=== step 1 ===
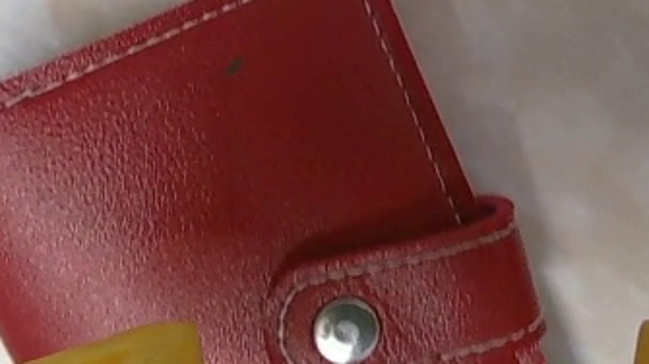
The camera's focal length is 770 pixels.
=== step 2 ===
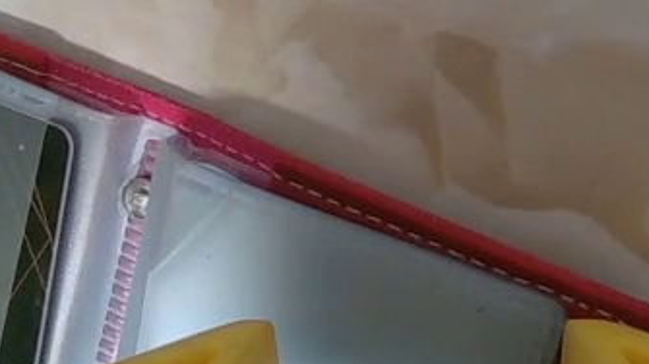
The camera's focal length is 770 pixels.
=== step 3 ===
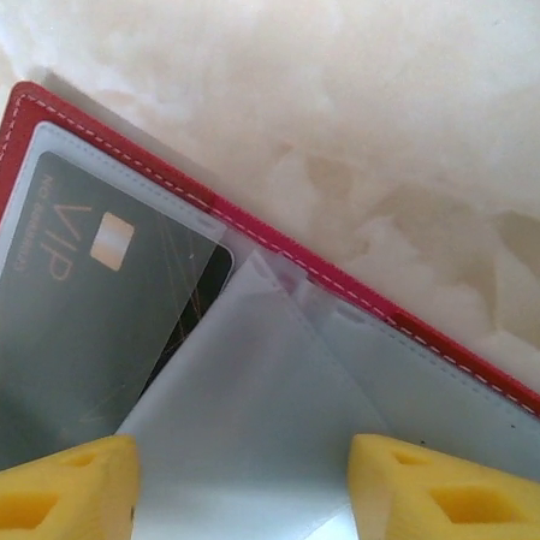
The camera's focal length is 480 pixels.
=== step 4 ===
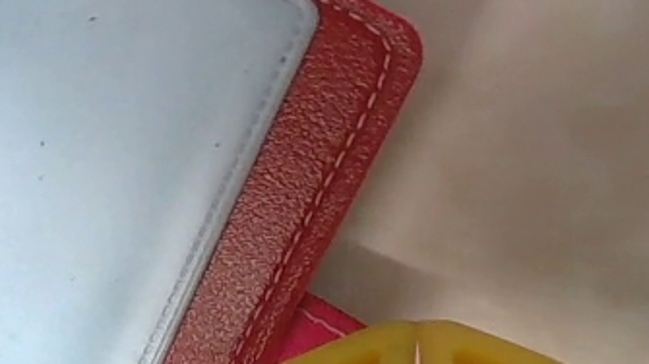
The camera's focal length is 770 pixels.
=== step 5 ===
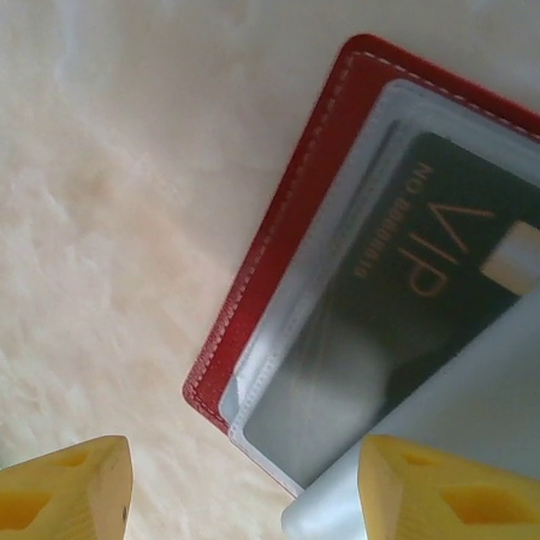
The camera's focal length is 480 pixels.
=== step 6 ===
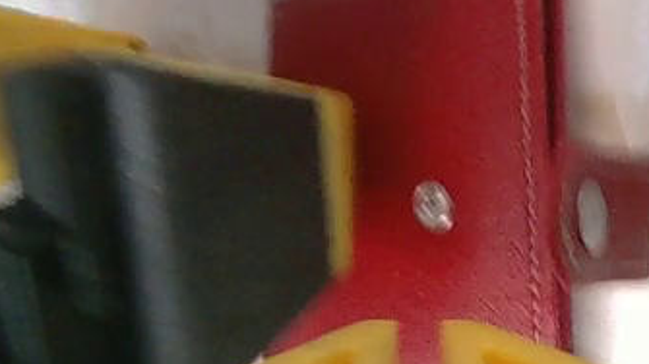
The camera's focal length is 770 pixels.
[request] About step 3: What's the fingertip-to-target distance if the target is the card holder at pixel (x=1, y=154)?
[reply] Approximately 94mm
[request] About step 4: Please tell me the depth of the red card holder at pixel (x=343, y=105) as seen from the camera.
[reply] Approximately 110mm
